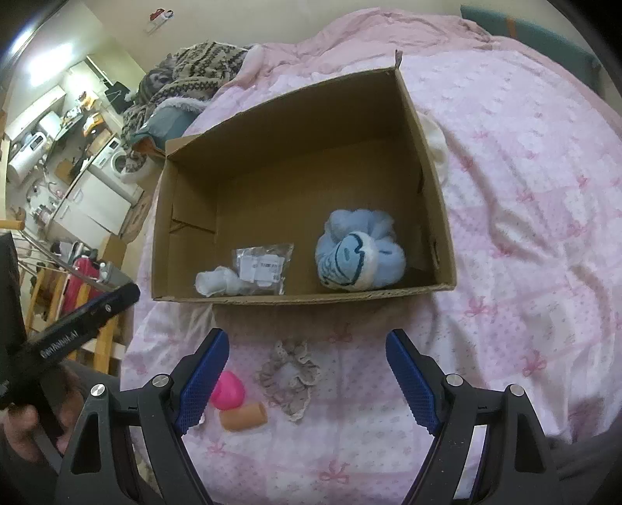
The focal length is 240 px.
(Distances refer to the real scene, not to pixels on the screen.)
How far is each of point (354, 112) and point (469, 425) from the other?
252 mm

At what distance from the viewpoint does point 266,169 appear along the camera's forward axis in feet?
0.981

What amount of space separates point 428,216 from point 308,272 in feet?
0.443

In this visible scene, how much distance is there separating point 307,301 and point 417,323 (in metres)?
0.102

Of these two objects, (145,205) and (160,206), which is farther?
(145,205)

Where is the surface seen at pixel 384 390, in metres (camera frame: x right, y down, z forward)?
(0.062, 0.100, 0.172)

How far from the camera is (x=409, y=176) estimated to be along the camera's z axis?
0.727ft

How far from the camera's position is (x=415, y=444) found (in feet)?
0.422

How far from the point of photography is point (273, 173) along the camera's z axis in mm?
293

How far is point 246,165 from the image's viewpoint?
292 mm

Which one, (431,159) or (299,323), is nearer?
(431,159)

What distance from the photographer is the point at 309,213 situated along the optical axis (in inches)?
10.46

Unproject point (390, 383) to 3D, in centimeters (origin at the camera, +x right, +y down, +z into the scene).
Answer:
(6.6, 9.4, 17.3)

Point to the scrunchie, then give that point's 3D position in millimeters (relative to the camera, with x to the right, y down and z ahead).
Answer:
(289, 376), at (-19, 103, 213)

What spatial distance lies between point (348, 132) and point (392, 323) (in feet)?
0.672

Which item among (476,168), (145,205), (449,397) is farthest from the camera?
(145,205)

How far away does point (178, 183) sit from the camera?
0.856 ft

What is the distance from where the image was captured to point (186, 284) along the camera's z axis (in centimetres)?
26.9
